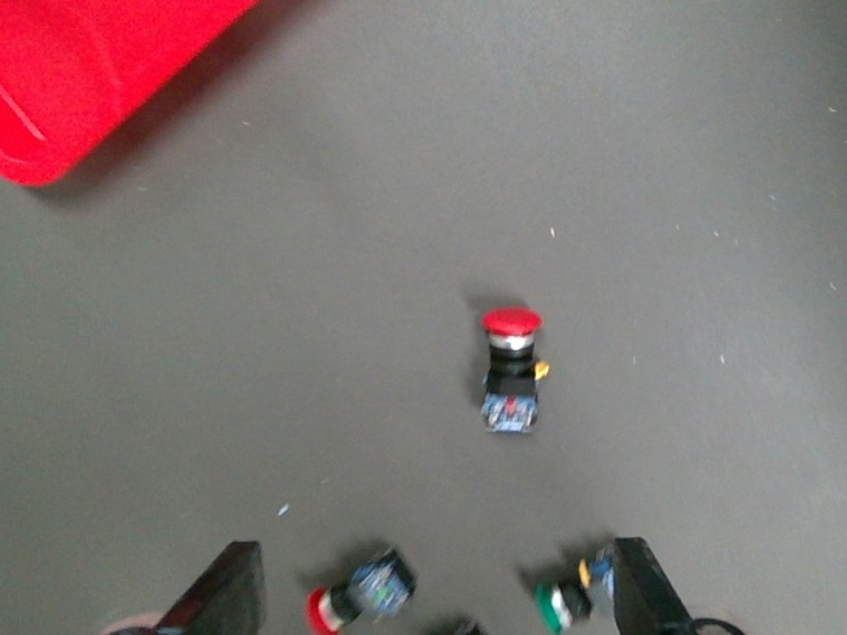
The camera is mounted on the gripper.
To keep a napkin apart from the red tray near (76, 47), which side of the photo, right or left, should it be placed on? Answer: right
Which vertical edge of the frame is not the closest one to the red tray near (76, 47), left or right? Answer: right
